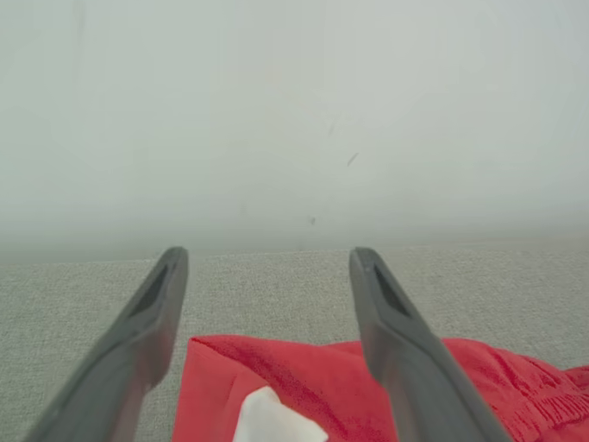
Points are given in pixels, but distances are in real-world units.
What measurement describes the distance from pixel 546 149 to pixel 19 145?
54.6cm

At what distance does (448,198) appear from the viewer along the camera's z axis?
510 mm

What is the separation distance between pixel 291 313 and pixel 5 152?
0.288 m

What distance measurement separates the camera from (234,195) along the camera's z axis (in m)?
0.437

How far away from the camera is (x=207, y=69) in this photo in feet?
1.145

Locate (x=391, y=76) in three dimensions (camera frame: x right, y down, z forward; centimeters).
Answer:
(8.8, -13.3, 39.4)

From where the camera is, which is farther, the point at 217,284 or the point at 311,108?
the point at 311,108

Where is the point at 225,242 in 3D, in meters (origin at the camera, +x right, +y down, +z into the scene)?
(-0.079, 0.024, 0.476)

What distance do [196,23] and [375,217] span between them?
0.955 feet

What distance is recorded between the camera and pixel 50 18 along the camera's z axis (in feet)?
0.975

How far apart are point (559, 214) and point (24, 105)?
0.625 m

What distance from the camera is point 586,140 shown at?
0.501 m

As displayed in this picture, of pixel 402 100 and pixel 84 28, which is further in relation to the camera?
pixel 402 100

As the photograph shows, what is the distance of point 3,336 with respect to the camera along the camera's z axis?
0.822 ft

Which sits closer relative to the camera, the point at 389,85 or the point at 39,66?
the point at 39,66

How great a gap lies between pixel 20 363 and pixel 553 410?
0.936 feet

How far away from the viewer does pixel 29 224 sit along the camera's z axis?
402 millimetres

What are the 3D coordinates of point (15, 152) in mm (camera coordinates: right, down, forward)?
(-248, -61, 353)

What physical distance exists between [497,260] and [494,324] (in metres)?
0.082

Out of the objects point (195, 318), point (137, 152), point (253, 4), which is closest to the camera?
point (195, 318)

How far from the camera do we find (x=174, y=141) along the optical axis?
383 millimetres

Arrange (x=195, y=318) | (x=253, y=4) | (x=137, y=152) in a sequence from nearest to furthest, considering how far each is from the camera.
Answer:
(x=195, y=318), (x=253, y=4), (x=137, y=152)

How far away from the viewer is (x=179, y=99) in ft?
1.179
